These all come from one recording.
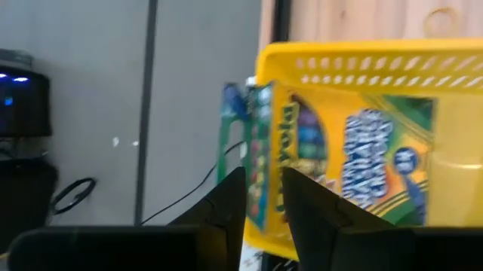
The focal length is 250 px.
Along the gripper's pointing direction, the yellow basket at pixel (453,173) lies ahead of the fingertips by thirty-five millimetres.
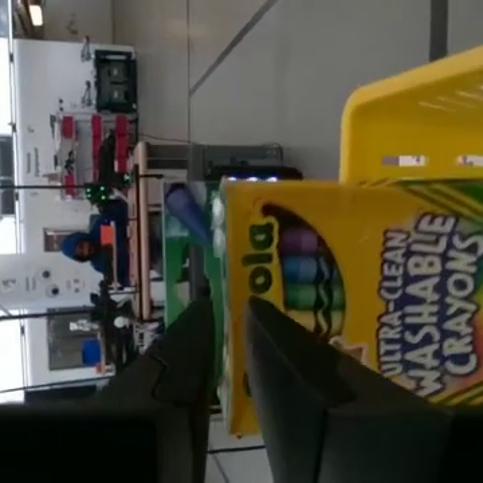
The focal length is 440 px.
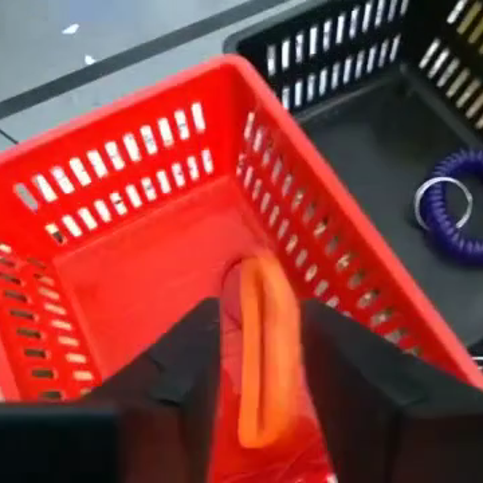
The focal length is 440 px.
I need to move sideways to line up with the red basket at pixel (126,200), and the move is fifty-two millimetres left.
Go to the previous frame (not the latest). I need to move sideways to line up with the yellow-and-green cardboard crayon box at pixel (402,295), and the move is fifty millimetres right.
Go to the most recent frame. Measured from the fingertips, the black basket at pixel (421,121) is one hundred fifty-three millimetres away.
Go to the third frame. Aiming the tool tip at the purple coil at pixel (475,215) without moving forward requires one hundred one millimetres right and two millimetres up.
